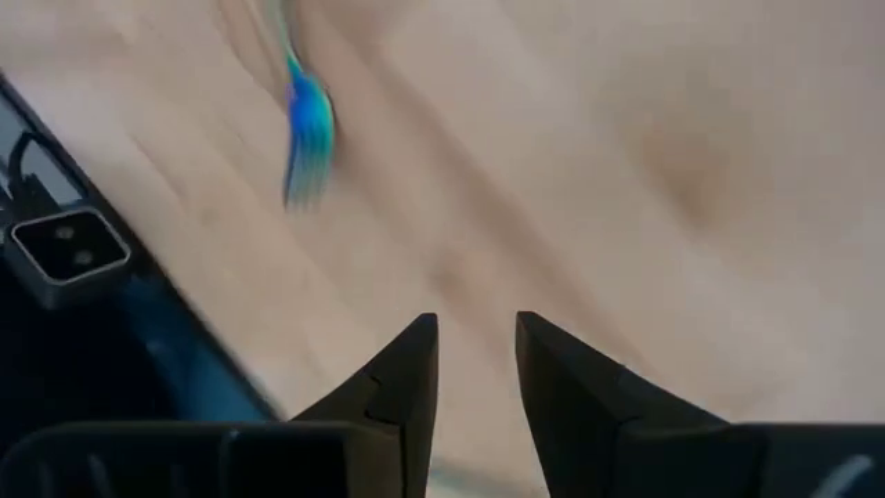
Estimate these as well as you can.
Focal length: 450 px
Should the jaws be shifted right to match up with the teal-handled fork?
No
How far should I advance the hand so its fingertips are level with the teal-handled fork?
10.0 cm
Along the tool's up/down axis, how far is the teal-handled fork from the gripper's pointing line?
4.3 cm up
